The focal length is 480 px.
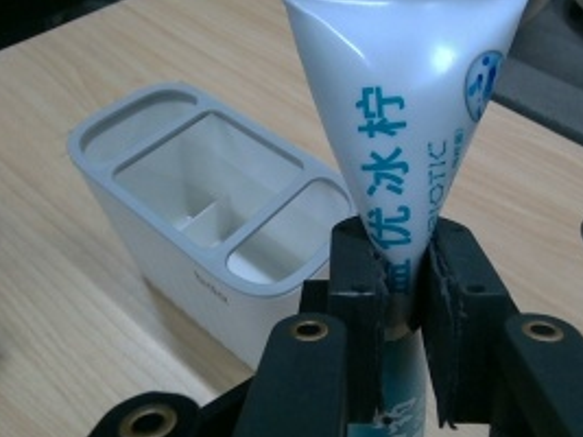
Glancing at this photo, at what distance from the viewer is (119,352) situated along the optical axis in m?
0.308

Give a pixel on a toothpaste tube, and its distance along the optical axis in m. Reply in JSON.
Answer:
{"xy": [407, 84], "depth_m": 0.070}

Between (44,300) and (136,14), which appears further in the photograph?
(136,14)

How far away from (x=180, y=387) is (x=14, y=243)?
165 millimetres

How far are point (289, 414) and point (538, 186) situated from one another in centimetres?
38.0

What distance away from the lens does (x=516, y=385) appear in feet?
0.201

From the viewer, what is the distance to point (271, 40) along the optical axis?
50.2 cm

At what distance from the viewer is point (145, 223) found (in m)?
0.222

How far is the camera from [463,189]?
0.372m

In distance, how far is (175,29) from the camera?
51.5cm

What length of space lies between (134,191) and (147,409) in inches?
8.32

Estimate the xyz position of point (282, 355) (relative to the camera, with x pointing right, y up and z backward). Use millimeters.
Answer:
(-1, -19, -66)

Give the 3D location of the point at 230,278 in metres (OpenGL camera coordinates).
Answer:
(-0.024, -0.025, -0.198)

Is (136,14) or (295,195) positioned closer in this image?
(295,195)

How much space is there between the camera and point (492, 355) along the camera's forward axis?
73 mm

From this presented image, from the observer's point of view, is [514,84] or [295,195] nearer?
[295,195]

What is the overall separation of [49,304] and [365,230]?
29.5cm

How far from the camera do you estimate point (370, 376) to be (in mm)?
77
